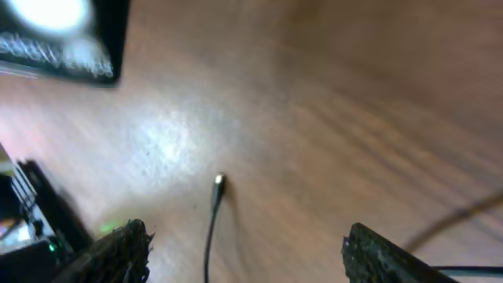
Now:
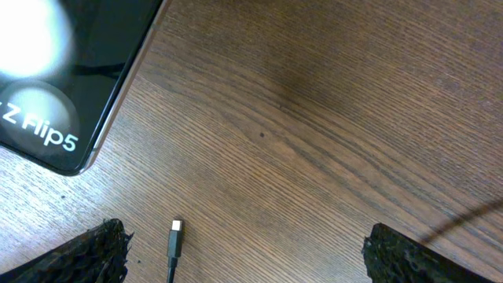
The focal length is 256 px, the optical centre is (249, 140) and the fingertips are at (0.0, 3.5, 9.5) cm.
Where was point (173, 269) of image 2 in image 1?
[214, 215]
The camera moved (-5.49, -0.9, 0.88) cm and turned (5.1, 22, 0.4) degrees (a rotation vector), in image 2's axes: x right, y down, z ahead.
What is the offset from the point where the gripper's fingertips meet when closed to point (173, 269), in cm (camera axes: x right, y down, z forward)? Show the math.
Match in image 1: (214, 215)
Lens distortion: small
Corrected for the turn = (214, 215) rotated by (-5.1, -22, -0.4) degrees = (100, 254)
Shift in x = 100 - 173 = -73 px
Pixels from centre = 100 - 249 = -149 px
Depth = (focal length × move right - pixels from centre × move ahead) / shift = (256 × (-5.49) - (-149) × 0.88) / (-73) = (-1405.44 - (-131.12)) / (-73) = -1274.32 / (-73) = 17.5 cm
Right of the camera = (x - centre x) × depth / focal length = (173 - 249) × 17.5 / 256 = -5.2 cm
Down from the camera = (y - centre y) × depth / focal length = (269 - 140) × 17.5 / 256 = 8.8 cm
From the fingertips = (right, down, depth) - fingertips = (-5.2, 8.8, 17.5) - (0.0, 3.5, 9.5) = (-5.2, 5.3, 8.0) cm
Is that point where the fingertips would close? no
